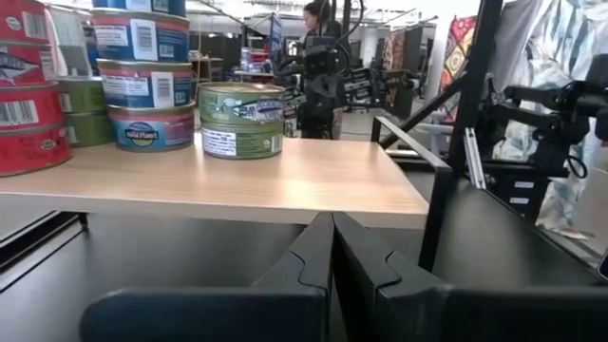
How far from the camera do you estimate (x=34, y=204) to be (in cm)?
21.9

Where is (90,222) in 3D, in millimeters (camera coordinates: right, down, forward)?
(-317, 72, 449)

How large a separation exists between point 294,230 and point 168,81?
264mm

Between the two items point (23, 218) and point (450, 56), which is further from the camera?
point (450, 56)

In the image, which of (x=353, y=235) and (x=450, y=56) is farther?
(x=450, y=56)

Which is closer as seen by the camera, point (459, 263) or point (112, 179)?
point (112, 179)

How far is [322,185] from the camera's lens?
247 mm

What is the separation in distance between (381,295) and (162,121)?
29.9cm

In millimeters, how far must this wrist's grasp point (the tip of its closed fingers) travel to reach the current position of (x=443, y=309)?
73

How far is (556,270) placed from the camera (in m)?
0.391

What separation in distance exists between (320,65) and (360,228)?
537mm

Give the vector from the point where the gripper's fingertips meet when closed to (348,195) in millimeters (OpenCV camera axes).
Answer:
(21, -3, 122)

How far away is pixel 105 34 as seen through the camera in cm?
26.5

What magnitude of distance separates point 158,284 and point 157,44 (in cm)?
24.9

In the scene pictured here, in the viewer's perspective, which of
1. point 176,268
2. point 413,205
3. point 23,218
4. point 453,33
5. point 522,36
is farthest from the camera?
point 453,33

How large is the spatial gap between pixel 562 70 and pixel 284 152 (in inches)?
114.75

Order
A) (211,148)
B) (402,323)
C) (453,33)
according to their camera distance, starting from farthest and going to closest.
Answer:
(453,33) > (211,148) > (402,323)

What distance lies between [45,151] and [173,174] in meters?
0.109

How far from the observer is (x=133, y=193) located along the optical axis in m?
0.223

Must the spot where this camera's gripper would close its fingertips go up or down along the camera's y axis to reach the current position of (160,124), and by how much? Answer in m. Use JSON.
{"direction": "up", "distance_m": 0.067}

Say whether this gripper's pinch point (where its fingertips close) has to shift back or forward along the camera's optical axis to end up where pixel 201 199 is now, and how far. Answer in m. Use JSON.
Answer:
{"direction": "forward", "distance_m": 0.110}

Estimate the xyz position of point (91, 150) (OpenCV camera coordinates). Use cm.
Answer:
(-21.8, -2.4, 30.9)

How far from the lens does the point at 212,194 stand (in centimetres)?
22.7

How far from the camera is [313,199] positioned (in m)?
0.224

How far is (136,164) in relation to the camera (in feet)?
0.905

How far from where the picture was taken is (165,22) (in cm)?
27.8

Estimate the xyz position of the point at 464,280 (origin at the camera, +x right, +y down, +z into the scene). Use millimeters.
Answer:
(189, 128, 366)
